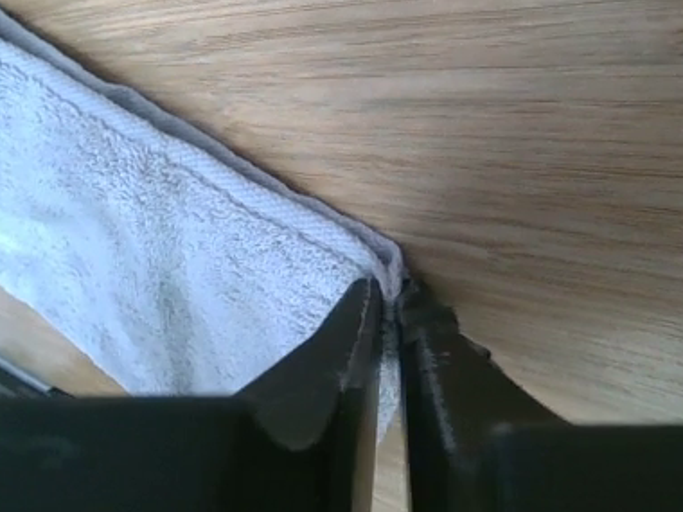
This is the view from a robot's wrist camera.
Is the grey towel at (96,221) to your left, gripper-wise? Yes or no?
Yes.
